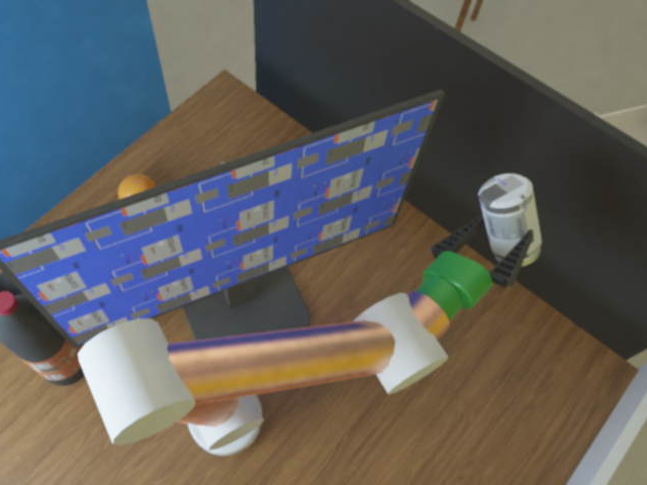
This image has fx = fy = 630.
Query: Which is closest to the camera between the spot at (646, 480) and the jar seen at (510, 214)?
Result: The jar seen at (510, 214) is in front.
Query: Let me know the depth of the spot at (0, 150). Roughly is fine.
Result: About 143 centimetres from the camera.
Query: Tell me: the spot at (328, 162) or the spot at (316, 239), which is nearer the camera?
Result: The spot at (328, 162) is the nearer one.
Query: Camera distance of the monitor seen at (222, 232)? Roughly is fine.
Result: Estimated at 90 centimetres.
